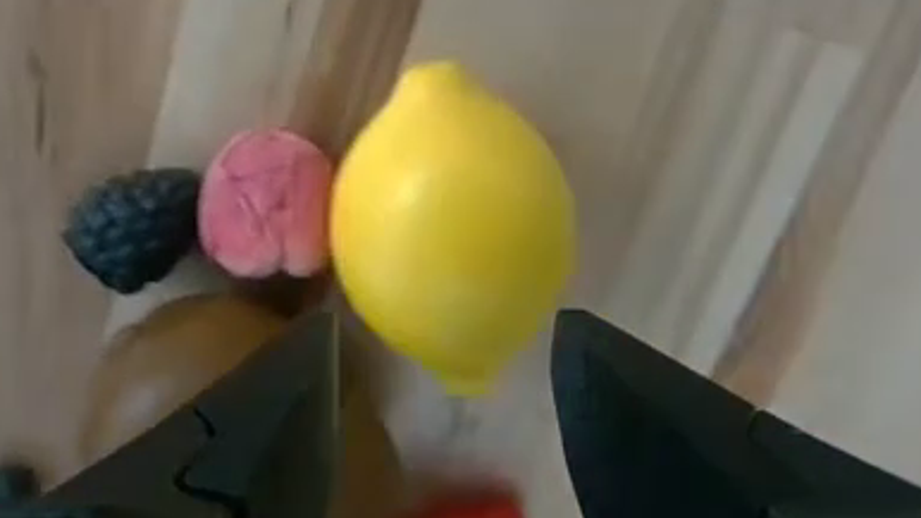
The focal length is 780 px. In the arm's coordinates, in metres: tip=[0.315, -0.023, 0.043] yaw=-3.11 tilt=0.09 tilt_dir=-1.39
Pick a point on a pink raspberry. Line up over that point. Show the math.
Pink raspberry: pixel (266, 206)
Spot straight below the gripper: (451, 290)
Error right in the picture ~ -0.034 m
Error up in the picture ~ 0.010 m
Picture right, in the arm's axes = (cos(yaw), sin(yaw)) = (cos(-3.11), sin(-3.11)) = (-1.000, -0.032)
Picture up, in the arm's axes = (-sin(yaw), cos(yaw)) = (0.032, -1.000)
Move = error right * picture right + error up * picture up = -0.034 * (-1.000, -0.032) + 0.010 * (0.032, -1.000) = (0.034, -0.009) m
Target = tip + move = (0.315, -0.023) + (0.034, -0.009) = (0.349, -0.032) m
Length of the move = sqrt(0.034**2 + (-0.009)**2) = 0.035 m
Lined up before the move (within 0.02 m)? 0.035 >= 0.02, so no
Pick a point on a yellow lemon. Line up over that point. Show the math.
Yellow lemon: pixel (452, 220)
Spot straight below the gripper: (451, 290)
Error right in the picture ~ 0.000 m
Error up in the picture ~ 0.012 m
Picture right, in the arm's axes = (cos(yaw), sin(yaw)) = (cos(-3.11), sin(-3.11)) = (-1.000, -0.032)
Picture up, in the arm's axes = (-sin(yaw), cos(yaw)) = (0.032, -1.000)
Move = error right * picture right + error up * picture up = 0.000 * (-1.000, -0.032) + 0.012 * (0.032, -1.000) = (0.000, -0.012) m
Target = tip + move = (0.315, -0.023) + (0.000, -0.012) = (0.315, -0.035) m
Length of the move = sqrt(0.000**2 + (-0.012)**2) = 0.012 m
Lined up before the move (within 0.02 m)? 0.012 < 0.02, so yes
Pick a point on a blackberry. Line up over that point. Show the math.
Blackberry: pixel (130, 227)
Spot straight below the gripper: (451, 290)
Error right in the picture ~ -0.062 m
Error up in the picture ~ 0.006 m
Picture right, in the arm's axes = (cos(yaw), sin(yaw)) = (cos(-3.11), sin(-3.11)) = (-1.000, -0.032)
Picture up, in the arm's axes = (-sin(yaw), cos(yaw)) = (0.032, -1.000)
Move = error right * picture right + error up * picture up = -0.062 * (-1.000, -0.032) + 0.006 * (0.032, -1.000) = (0.062, -0.004) m
Target = tip + move = (0.315, -0.023) + (0.062, -0.004) = (0.377, -0.027) m
Length of the move = sqrt(0.062**2 + (-0.004)**2) = 0.062 m
Lined up before the move (within 0.02 m)? 0.062 >= 0.02, so no
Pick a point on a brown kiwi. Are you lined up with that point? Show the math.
Brown kiwi: pixel (161, 366)
Spot straight below the gripper: (451, 290)
Error right in the picture ~ -0.052 m
Error up in the picture ~ -0.015 m
Picture right, in the arm's axes = (cos(yaw), sin(yaw)) = (cos(-3.11), sin(-3.11)) = (-1.000, -0.032)
Picture up, in the arm's axes = (-sin(yaw), cos(yaw)) = (0.032, -1.000)
Move = error right * picture right + error up * picture up = -0.052 * (-1.000, -0.032) + (-0.015) * (0.032, -1.000) = (0.052, 0.017) m
Target = tip + move = (0.315, -0.023) + (0.052, 0.017) = (0.367, -0.006) m
Length of the move = sqrt(0.052**2 + 0.017**2) = 0.055 m
Lined up (within 0.02 m)? 0.055 >= 0.02, so no
